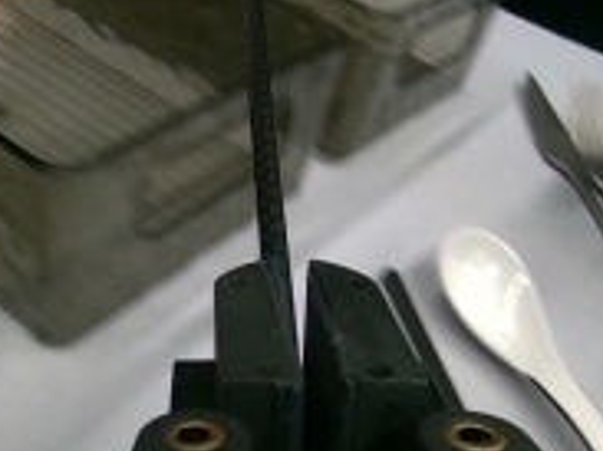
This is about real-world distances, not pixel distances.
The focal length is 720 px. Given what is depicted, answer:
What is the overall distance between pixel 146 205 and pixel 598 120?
1.018 ft

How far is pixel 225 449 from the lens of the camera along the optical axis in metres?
0.066

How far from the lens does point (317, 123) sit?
30.6 centimetres

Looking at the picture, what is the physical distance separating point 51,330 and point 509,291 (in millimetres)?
180

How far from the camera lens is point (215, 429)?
0.069 m

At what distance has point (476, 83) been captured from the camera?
1.526ft

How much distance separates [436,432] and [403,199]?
285mm

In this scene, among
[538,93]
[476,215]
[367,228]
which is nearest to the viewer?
[367,228]

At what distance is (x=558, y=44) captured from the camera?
1.792 ft

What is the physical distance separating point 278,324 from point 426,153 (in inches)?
12.28

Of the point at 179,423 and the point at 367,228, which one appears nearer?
the point at 179,423

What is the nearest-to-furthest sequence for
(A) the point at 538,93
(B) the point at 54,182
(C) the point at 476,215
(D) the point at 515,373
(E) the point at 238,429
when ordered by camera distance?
1. (E) the point at 238,429
2. (B) the point at 54,182
3. (D) the point at 515,373
4. (C) the point at 476,215
5. (A) the point at 538,93

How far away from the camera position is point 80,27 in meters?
0.390

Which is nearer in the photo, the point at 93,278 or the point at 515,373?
the point at 93,278

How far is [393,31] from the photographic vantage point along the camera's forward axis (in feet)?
1.058

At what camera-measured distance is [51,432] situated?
21.0cm

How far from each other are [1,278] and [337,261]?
0.452 ft

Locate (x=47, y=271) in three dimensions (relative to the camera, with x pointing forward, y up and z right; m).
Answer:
(0.211, -0.014, -0.078)

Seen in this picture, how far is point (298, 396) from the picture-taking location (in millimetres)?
76

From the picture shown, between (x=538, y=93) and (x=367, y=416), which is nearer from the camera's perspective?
(x=367, y=416)

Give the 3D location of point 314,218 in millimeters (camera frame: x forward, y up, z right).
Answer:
(323, 2, 5)

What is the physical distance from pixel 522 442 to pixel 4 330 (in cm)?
20.5

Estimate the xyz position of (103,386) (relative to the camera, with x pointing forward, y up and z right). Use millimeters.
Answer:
(228, -54, -66)
